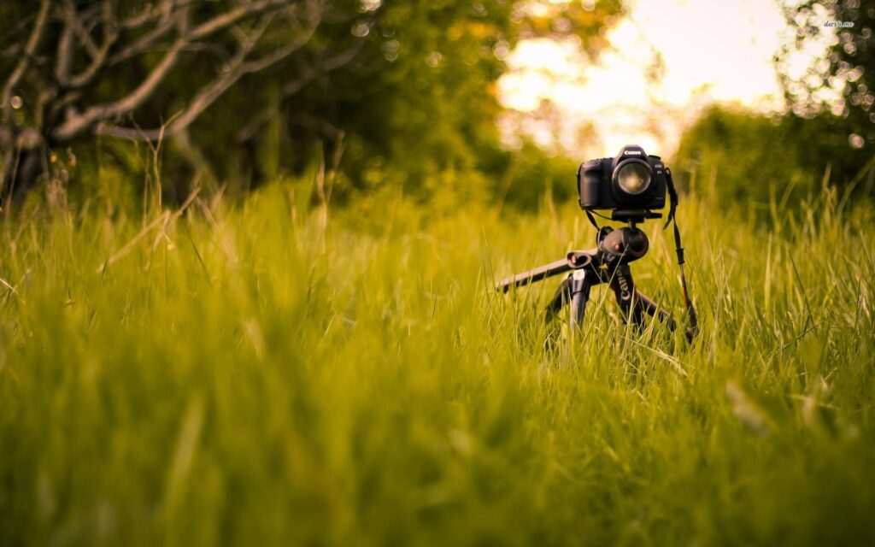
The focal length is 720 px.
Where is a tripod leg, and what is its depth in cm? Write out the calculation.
Pixel: (627, 295)
Edges: (617, 266), (640, 330)
Size in the image = sqrt((640 - 617)^2 + (330 - 266)^2) = 68 px
Actual size ≈ 12.3 cm
Depth = focal length * actual size / size in the image = 720 * 12.3 / 68 = 130.2 cm
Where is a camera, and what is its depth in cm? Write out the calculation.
Pixel: (623, 182)
Edges: (578, 185), (665, 179)
Size in the image = sqrt((665 - 578)^2 + (185 - 179)^2) = 87 px
Actual size ≈ 15.6 cm
Depth = focal length * actual size / size in the image = 720 * 15.6 / 87 = 129.1 cm
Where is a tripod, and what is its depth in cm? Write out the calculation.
Pixel: (598, 273)
Edges: (499, 282), (684, 287)
Size in the image = sqrt((684 - 499)^2 + (287 - 282)^2) = 185 px
Actual size ≈ 33.7 cm
Depth = focal length * actual size / size in the image = 720 * 33.7 / 185 = 131.2 cm
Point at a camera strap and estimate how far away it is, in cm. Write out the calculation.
Pixel: (680, 255)
Edges: (666, 167), (692, 338)
Size in the image = sqrt((692 - 666)^2 + (338 - 167)^2) = 173 px
Actual size ≈ 30.1 cm
Depth = focal length * actual size / size in the image = 720 * 30.1 / 173 = 125.3 cm
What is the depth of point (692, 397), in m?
1.048
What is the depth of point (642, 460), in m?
0.959
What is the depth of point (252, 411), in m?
0.767
